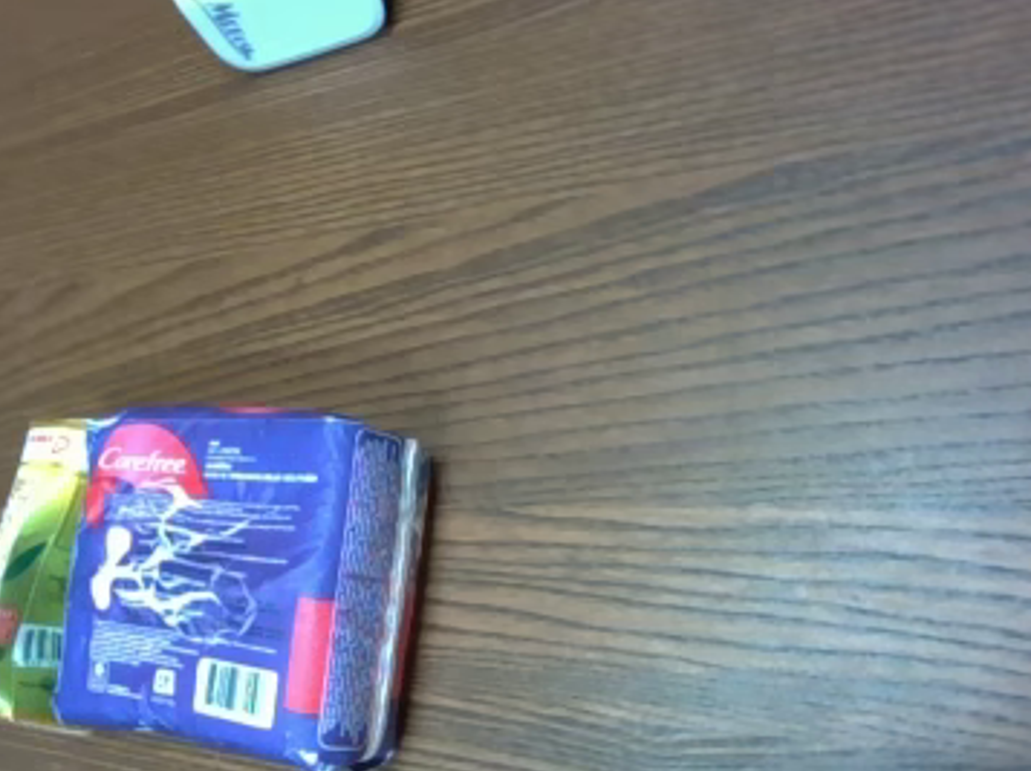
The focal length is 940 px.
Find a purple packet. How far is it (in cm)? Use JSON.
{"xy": [252, 506], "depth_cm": 32.8}
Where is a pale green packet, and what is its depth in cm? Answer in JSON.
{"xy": [4, 671], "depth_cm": 37.1}
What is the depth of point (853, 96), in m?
0.313
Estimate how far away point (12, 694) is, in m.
0.368
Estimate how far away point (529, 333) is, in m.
0.354
